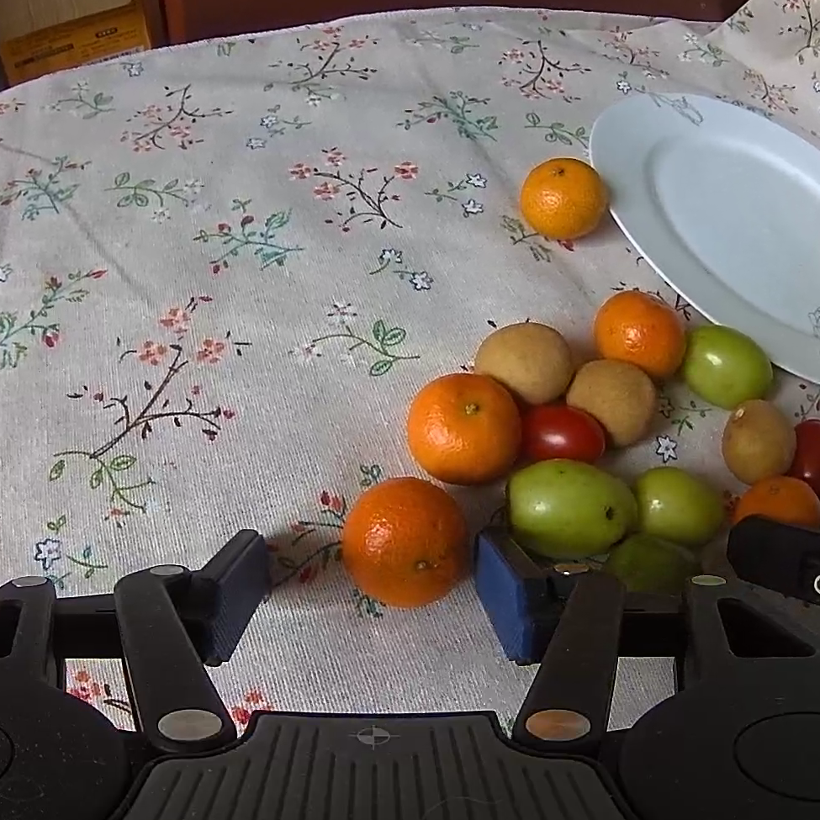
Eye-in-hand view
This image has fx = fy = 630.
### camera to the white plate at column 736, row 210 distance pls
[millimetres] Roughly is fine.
260

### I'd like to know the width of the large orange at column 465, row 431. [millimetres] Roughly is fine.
32

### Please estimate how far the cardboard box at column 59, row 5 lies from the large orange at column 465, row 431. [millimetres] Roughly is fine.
447

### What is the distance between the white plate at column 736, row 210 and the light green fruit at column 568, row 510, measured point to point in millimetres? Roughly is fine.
202

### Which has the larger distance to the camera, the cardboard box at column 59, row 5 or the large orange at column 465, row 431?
cardboard box

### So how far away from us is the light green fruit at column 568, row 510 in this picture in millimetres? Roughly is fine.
154

